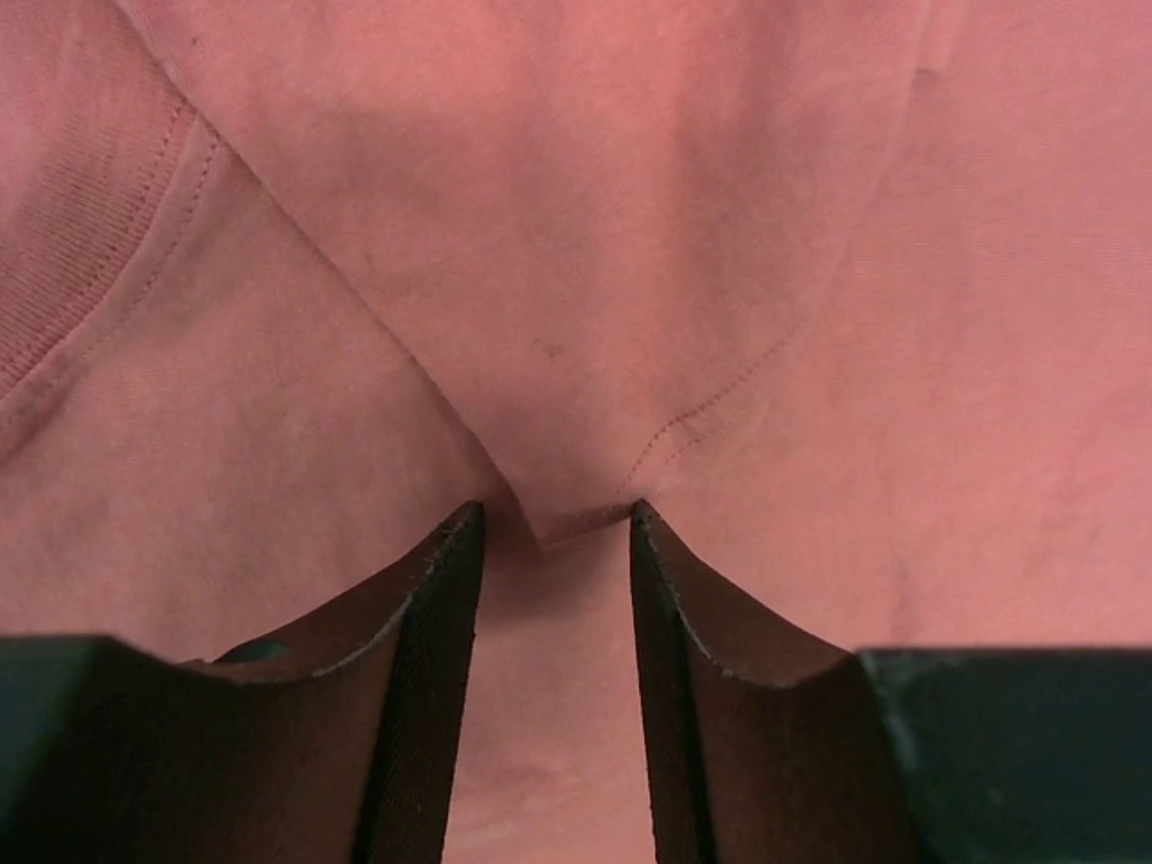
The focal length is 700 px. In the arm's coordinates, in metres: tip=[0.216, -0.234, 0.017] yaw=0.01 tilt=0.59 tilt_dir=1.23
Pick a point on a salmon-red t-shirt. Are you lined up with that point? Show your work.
Salmon-red t-shirt: at (594, 270)
Where the gripper would land: (543, 540)
Offset right in the image ≈ 0.010 m
Offset up in the image ≈ 0.058 m
Image right, in the arm's axes = (cos(yaw), sin(yaw)) = (cos(0.01), sin(0.01)) = (1.000, 0.010)
Image up, in the arm's axes = (-sin(yaw), cos(yaw)) = (-0.010, 1.000)
Move = offset right · image right + offset up · image up = 0.010 · (1.000, 0.010) + 0.058 · (-0.010, 1.000) = (0.009, 0.058) m
New position = tip + move = (0.216, -0.234) + (0.009, 0.058) = (0.225, -0.176) m
Length of the move = √(0.009² + 0.058²) = 0.059 m
Lined up (within 0.02 m)? 0.059 ≥ 0.02, so no
